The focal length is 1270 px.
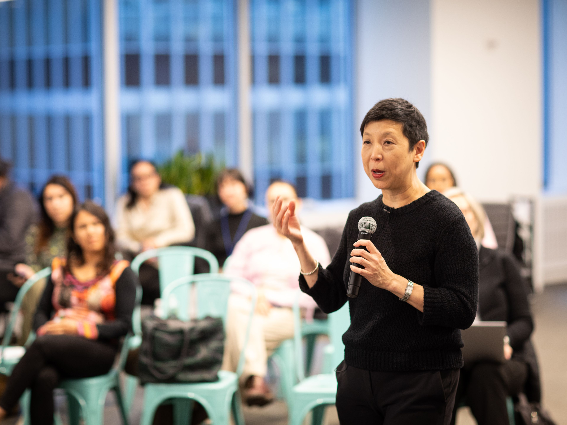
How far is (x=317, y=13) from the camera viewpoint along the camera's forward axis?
12.5 meters

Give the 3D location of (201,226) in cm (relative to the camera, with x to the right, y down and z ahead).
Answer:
(-60, 10, 919)

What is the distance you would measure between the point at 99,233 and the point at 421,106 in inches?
228

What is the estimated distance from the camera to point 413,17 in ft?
36.8

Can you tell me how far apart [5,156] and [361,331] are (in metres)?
8.62

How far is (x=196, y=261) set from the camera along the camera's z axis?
26.8 ft

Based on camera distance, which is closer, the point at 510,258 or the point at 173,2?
the point at 510,258

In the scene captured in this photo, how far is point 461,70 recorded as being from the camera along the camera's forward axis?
11.2 meters

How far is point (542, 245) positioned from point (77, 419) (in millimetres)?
8455

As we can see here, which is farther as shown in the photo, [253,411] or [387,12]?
[387,12]

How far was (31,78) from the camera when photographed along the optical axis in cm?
1094

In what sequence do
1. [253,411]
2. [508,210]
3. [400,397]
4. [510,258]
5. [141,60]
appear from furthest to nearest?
[141,60] > [508,210] > [253,411] > [510,258] > [400,397]

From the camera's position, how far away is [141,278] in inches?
311

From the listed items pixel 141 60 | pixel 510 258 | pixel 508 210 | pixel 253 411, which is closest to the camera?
pixel 510 258

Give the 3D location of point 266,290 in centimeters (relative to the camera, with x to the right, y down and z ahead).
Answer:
(-9, 43, 695)

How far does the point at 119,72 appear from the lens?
1055 centimetres

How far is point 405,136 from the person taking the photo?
2752mm

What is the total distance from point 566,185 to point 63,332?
32.9 feet

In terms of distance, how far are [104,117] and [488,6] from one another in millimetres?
3665

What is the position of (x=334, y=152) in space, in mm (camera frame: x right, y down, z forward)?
(522, -610, 13031)

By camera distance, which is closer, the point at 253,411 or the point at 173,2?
the point at 253,411

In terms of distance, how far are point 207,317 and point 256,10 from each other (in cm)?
668

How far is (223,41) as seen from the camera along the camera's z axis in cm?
1162
